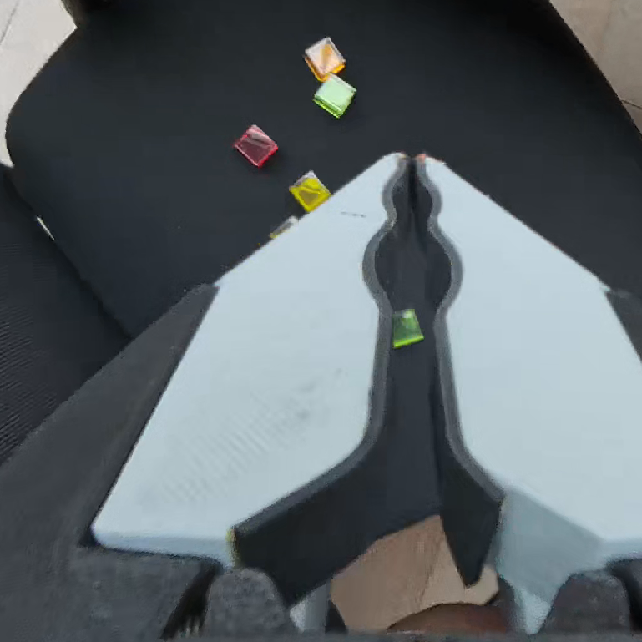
(1) Compared with the spot at [624, 389], is the spot at [149, 231] closer to the camera? Answer yes or no.
Solution: No.
(2) How far away does the spot at [351, 157] sit from the point where this was shot, in metres?
Solution: ~0.543 m.
(3) Say whether the spot at [549, 105] sits closer to the lens than the spot at [553, 366] does. Answer yes or no.
Solution: No.
(4) Depth-wise, which is further back, the spot at [458, 208] or the seat at pixel [523, 50]?
Solution: The seat at pixel [523, 50].
